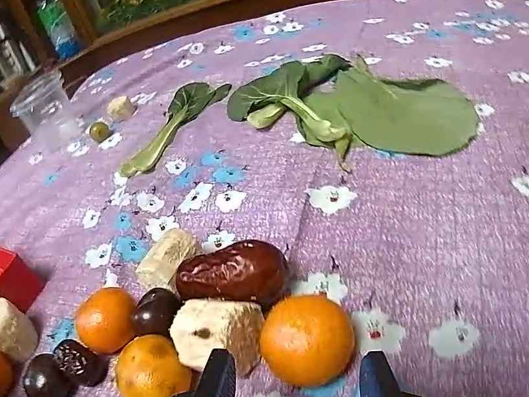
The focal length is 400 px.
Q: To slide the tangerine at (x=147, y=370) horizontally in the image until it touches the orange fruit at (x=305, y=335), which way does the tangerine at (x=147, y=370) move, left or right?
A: right
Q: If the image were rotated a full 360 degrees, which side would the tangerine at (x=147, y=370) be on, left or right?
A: left
